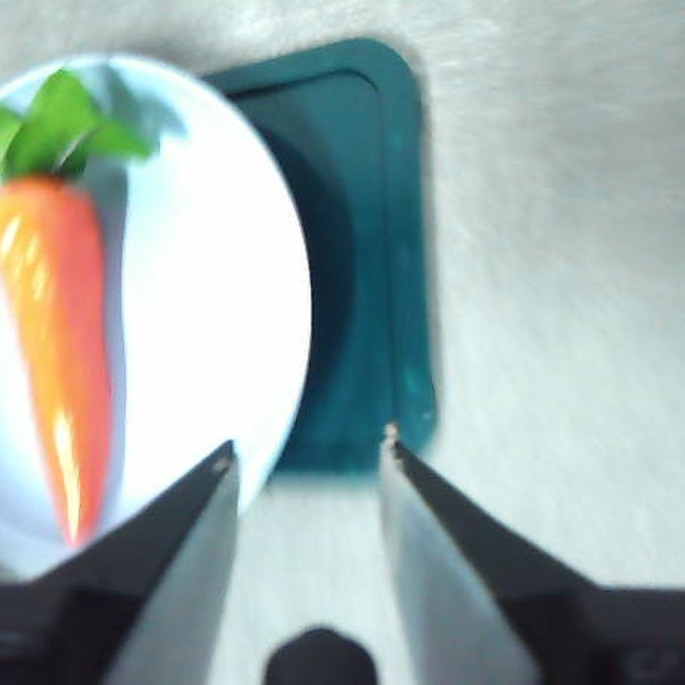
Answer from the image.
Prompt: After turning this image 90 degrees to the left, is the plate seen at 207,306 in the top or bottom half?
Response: bottom

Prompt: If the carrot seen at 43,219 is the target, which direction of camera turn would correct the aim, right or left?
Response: left

